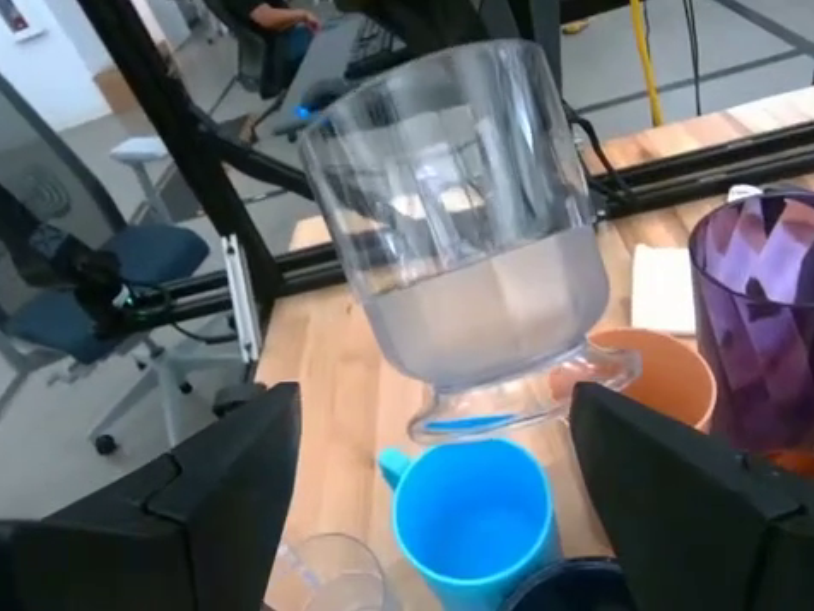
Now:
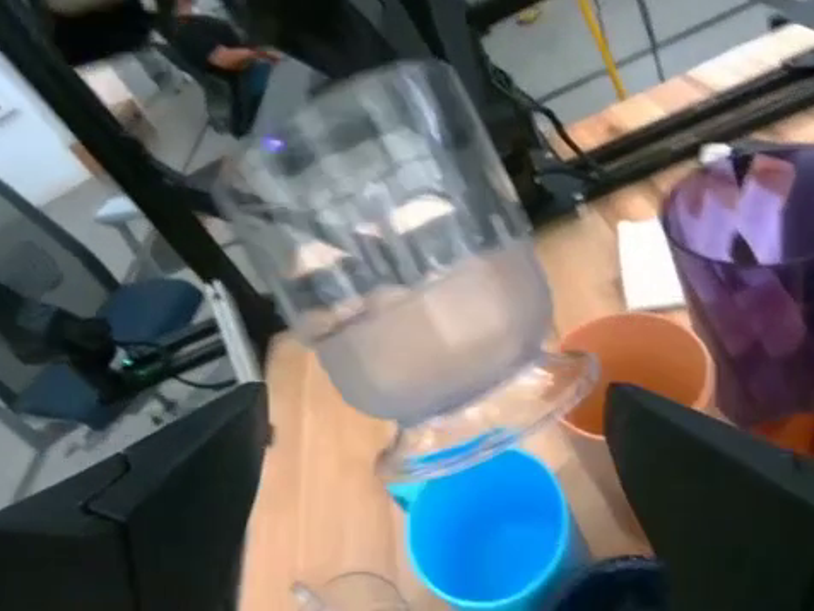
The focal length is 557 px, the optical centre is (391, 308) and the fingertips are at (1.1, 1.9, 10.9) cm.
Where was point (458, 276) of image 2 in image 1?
[531, 250]
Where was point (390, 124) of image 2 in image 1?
[479, 97]
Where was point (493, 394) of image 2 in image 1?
[533, 374]
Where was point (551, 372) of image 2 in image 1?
[592, 362]
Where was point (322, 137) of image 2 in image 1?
[409, 100]
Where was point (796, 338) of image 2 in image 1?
[798, 380]
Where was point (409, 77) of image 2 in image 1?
[506, 54]
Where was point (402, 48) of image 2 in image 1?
[494, 29]
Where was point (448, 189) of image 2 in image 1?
[525, 169]
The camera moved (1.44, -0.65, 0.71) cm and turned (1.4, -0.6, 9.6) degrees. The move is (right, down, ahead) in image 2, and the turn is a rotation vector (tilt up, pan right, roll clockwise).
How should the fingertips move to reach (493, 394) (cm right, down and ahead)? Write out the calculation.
Same point in image 1: (533, 374)
Lens distortion: small
Without the rotation = (533, 374) rotated by (-1.4, 0.6, -9.6) degrees = (550, 363)
Parallax in x = 550 - 493 = 57 px
Pixels from centre = 550 - 391 = 159 px
Depth = (focal length * move right - pixels from centre * move ahead) / parallax = (557 * 1.44 - 159 * 0.71) / 57 = (802.08 - 112.89) / 57 = 689.19 / 57 = 12.1 cm
Right of the camera = (x - centre x) * depth / focal length = (493 - 391) * 12.1 / 557 = 2.2 cm
Down from the camera = (y - centre y) * depth / focal length = (394 - 308) * 12.1 / 557 = 1.9 cm
Offset = (right, down, depth) - fingertips = (2.2, 1.9, 12.1) - (1.1, 1.9, 10.9) = (1.1, 0.0, 1.2) cm
Between the fingers? maybe
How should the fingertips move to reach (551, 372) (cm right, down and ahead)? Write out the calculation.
Same point in image 1: (592, 362)
Lens distortion: small
Without the rotation = (592, 362) rotated by (-1.4, 0.6, -9.6) degrees = (606, 341)
Parallax in x = 606 - 551 = 55 px
Pixels from centre = 606 - 391 = 215 px
Depth = (focal length * move right - pixels from centre * move ahead) / parallax = (557 * 1.44 - 215 * 0.71) / 55 = (802.08 - 152.65) / 55 = 649.43 / 55 = 11.8 cm
Right of the camera = (x - centre x) * depth / focal length = (551 - 391) * 11.8 / 557 = 3.4 cm
Down from the camera = (y - centre y) * depth / focal length = (372 - 308) * 11.8 / 557 = 1.4 cm
Offset = (right, down, depth) - fingertips = (3.4, 1.4, 11.8) - (1.1, 1.9, 10.9) = (2.3, -0.5, 0.9) cm
Between the fingers? maybe
